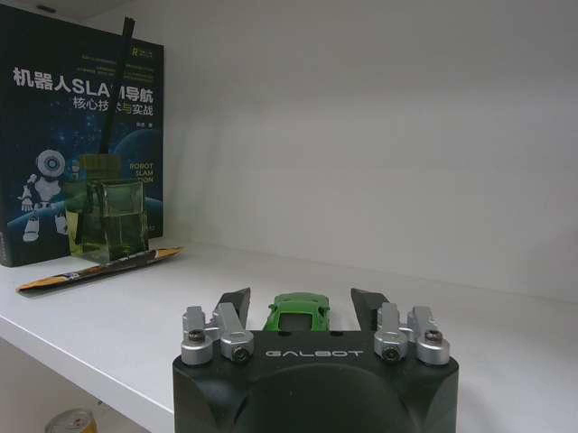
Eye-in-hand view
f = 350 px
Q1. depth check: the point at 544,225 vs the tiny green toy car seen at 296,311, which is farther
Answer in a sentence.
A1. Between the point at 544,225 and the tiny green toy car seen at 296,311, the one lying at greater depth is the point at 544,225.

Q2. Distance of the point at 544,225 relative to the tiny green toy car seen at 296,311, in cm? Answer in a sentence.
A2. Taking depth into account, the tiny green toy car seen at 296,311 and the point at 544,225 are 20.6 centimetres apart.

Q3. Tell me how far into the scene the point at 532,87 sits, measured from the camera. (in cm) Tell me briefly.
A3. The depth of the point at 532,87 is 25.9 centimetres.

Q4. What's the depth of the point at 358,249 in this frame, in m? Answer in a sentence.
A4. The z-distance from the camera to the point at 358,249 is 0.354 metres.

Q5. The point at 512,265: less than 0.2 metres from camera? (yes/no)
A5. no

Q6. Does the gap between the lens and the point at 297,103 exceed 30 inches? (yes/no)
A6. no

